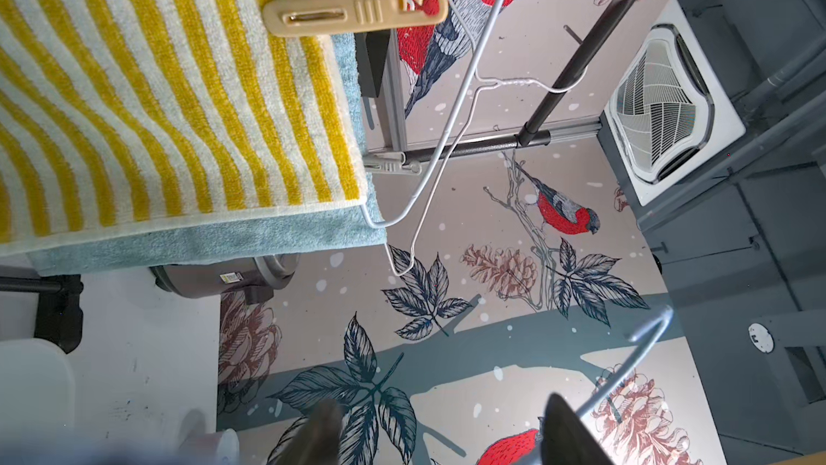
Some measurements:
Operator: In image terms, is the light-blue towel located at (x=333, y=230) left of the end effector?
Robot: Yep
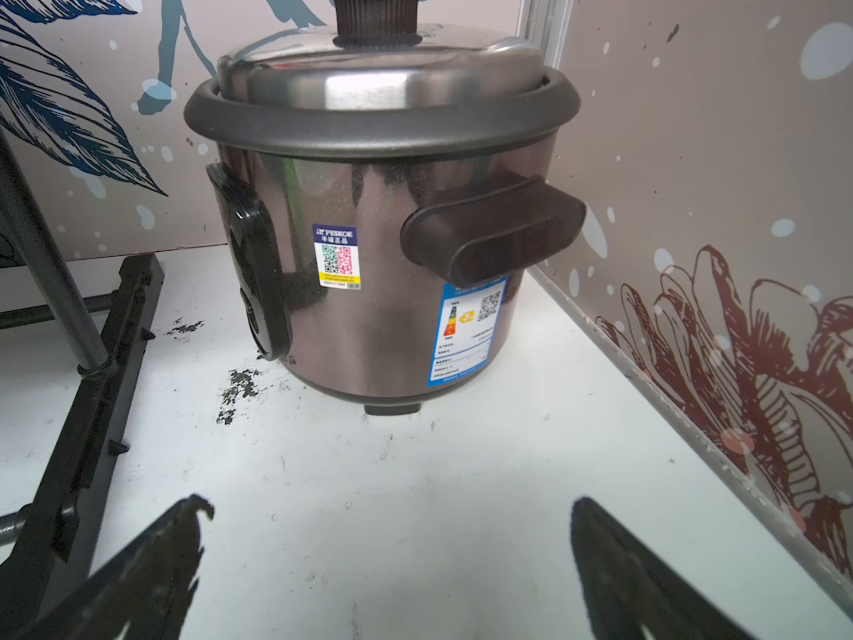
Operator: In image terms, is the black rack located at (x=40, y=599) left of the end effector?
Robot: Yep
